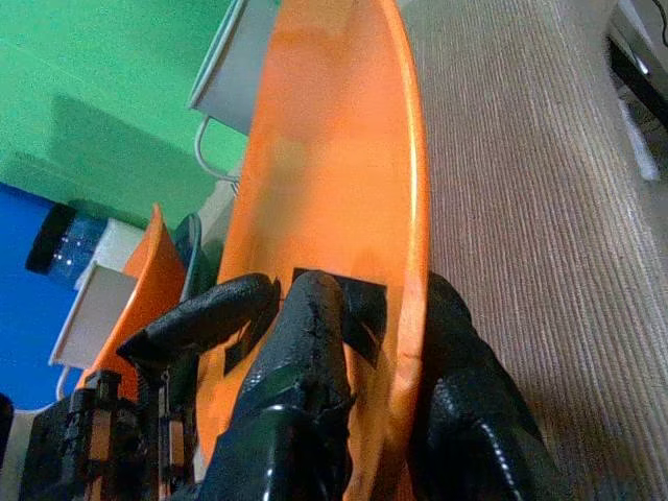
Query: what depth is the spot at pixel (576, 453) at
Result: 0.104m.
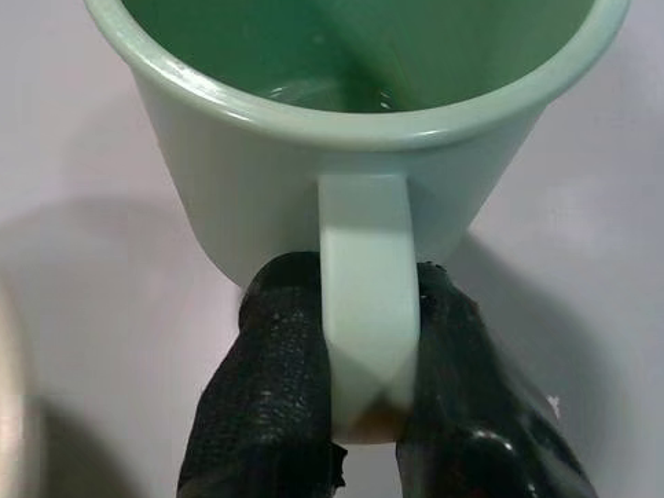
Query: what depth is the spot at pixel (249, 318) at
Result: 0.070m.
